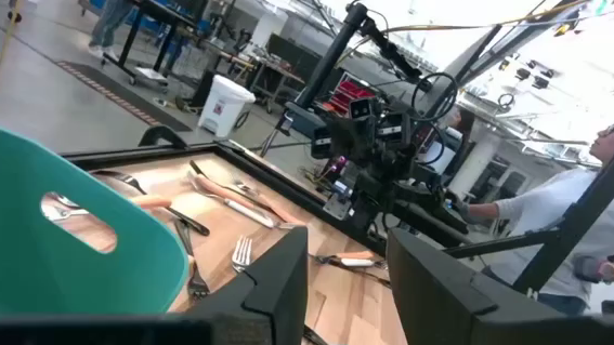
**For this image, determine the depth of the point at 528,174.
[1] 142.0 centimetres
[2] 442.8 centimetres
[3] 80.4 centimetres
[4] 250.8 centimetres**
2

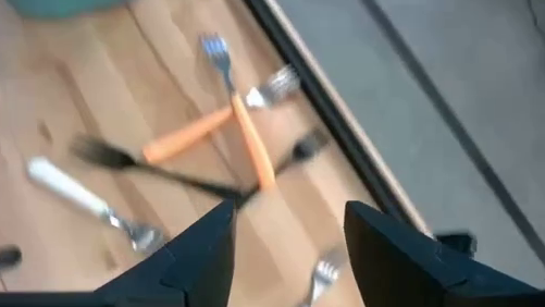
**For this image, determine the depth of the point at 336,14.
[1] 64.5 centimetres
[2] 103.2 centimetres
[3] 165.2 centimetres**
3

